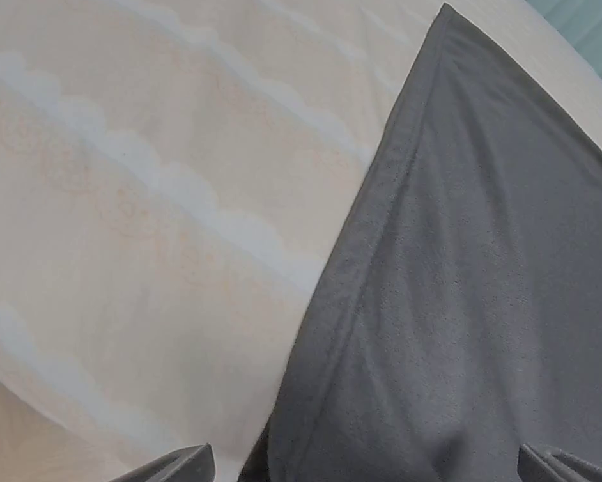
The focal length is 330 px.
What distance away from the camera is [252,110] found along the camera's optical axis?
153 millimetres

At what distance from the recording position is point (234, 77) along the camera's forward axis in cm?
16.0

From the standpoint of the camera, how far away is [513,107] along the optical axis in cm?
25.9

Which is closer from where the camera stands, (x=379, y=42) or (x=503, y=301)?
(x=503, y=301)

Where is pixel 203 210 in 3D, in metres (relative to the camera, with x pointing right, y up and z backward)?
(-0.036, 0.011, -0.122)

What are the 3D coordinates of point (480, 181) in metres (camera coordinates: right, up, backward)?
(0.108, 0.039, -0.184)

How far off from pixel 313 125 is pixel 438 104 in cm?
10.2

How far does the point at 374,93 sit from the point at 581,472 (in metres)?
0.21

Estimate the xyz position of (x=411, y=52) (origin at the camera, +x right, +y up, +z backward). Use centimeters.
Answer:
(8.2, 15.5, -24.2)

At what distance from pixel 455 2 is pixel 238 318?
1.677ft

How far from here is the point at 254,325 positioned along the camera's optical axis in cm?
11.0

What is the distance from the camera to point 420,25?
0.919 ft

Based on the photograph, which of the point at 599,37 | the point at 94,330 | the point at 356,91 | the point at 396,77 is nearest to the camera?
the point at 94,330

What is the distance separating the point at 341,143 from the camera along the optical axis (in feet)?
0.54

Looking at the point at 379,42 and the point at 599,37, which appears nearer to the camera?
the point at 379,42

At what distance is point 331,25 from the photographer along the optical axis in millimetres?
217

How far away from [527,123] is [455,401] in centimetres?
27.1

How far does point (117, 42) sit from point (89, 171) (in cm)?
7.9

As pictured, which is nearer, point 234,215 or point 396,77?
point 234,215

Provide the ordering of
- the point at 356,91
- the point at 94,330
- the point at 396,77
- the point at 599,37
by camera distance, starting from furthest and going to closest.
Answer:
the point at 599,37 > the point at 396,77 > the point at 356,91 > the point at 94,330

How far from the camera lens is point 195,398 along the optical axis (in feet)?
0.32

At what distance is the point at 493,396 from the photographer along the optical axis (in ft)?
0.39

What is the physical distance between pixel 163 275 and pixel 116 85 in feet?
0.30
